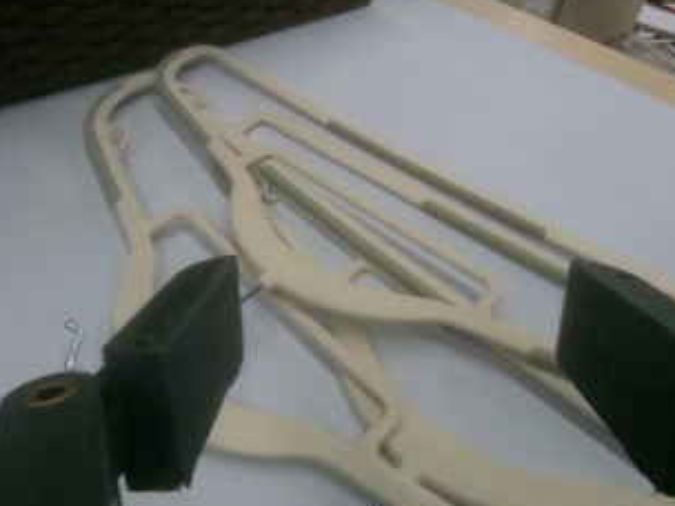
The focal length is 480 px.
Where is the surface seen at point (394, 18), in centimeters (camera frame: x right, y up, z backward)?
(5.0, 20.6, -42.2)

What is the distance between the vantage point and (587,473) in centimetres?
16.9

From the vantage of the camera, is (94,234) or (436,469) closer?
(436,469)

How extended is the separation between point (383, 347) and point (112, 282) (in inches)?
5.02

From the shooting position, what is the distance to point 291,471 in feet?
0.559

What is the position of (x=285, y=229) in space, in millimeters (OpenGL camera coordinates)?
(-26, 12, -245)

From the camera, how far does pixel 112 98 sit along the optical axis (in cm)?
32.3

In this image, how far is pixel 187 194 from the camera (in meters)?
0.266

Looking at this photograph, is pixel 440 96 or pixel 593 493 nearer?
pixel 593 493

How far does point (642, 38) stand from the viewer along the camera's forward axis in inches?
78.87

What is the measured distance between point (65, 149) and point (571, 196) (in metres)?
0.295

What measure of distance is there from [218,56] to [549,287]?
28.3 cm

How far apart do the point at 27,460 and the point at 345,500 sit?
0.431 ft

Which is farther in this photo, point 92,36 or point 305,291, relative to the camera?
point 92,36

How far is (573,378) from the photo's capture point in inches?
3.68

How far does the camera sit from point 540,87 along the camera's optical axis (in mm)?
346

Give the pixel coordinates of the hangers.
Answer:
(331, 265)

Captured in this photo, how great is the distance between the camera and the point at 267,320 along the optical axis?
0.212 metres
